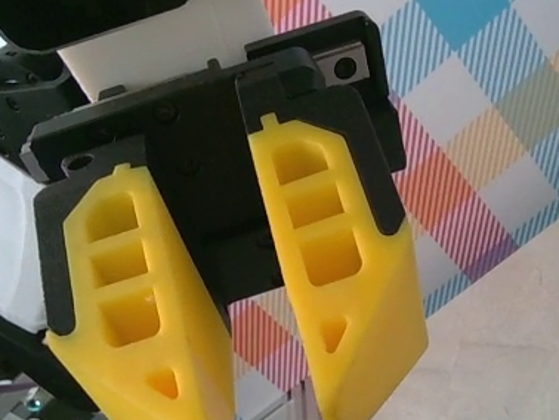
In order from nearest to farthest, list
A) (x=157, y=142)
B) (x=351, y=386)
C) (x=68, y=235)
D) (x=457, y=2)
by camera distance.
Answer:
(x=351, y=386)
(x=68, y=235)
(x=157, y=142)
(x=457, y=2)

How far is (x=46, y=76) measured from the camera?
0.25 m

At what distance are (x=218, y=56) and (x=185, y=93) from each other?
19 mm

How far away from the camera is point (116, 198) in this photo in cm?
12.8

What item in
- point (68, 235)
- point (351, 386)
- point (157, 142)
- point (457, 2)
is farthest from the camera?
point (457, 2)

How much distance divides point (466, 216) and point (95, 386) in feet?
2.56

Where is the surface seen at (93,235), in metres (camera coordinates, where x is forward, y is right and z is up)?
(0.125, -0.039, -0.006)

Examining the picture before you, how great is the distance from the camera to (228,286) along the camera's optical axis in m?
0.17

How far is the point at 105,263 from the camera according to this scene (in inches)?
4.70

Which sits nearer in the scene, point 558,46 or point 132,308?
point 132,308

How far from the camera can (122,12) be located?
133 mm

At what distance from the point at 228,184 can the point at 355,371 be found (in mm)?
75

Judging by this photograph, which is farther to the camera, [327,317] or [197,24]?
[197,24]

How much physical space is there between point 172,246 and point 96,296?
1.9 cm

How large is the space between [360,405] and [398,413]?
0.66m

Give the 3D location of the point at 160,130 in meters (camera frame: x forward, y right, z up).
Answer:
(0.147, -0.029, 0.019)

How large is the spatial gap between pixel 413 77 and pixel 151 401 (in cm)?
71.3

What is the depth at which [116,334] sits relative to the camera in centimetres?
11.3

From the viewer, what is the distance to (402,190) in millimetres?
808

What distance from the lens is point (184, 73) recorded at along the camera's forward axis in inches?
6.21

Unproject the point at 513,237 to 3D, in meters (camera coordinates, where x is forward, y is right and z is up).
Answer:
(0.835, 0.345, -0.040)

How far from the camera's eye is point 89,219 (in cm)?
12.6

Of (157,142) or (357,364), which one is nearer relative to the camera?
(357,364)
